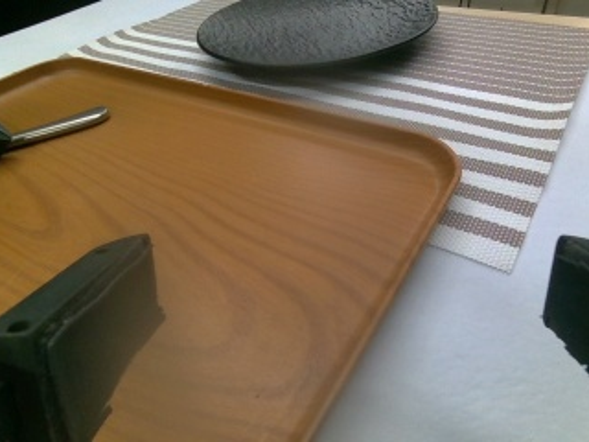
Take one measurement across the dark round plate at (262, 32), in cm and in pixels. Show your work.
True size ≈ 19.0 cm
Edge pixels: (197, 34), (422, 34)
Apparent size = 422 − 197 = 225 px
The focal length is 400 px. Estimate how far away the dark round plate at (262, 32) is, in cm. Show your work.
Distance from the camera = focal length × true size / apparent size = 400 × 19.0 / 225 = 33.8 cm
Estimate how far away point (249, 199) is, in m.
0.21
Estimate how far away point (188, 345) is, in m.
0.15
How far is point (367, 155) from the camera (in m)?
0.23
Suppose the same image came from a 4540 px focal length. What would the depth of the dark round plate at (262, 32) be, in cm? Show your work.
Distance from the camera = focal length × true size / apparent size = 4540 × 19.0 / 225 = 383.4 cm
